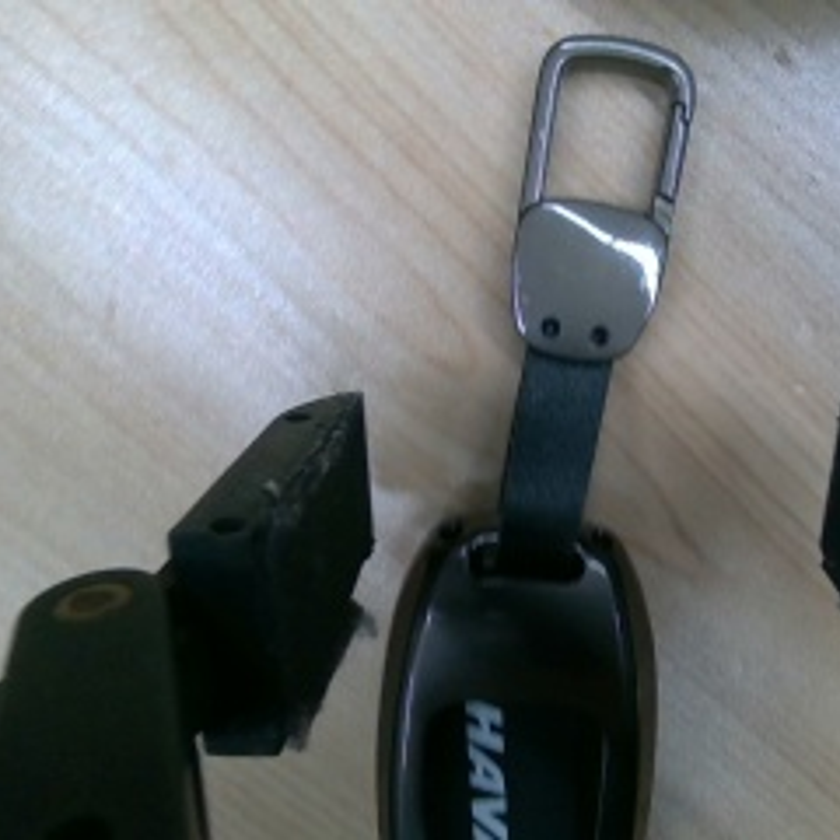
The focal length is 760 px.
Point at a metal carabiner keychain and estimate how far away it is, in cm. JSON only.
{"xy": [519, 680], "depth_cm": 10.6}
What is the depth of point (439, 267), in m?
0.111
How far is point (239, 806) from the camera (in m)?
0.131
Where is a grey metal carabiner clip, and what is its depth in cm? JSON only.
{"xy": [586, 246], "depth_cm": 10.2}
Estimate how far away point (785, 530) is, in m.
0.120
